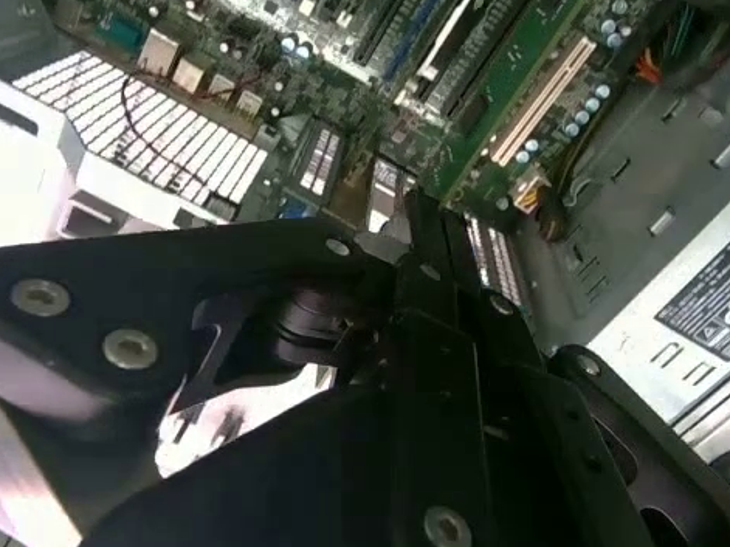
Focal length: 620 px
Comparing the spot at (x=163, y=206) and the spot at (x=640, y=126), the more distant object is the spot at (x=640, y=126).
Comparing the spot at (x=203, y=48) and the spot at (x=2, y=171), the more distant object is the spot at (x=2, y=171).
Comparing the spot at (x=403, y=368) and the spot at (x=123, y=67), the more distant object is the spot at (x=123, y=67).
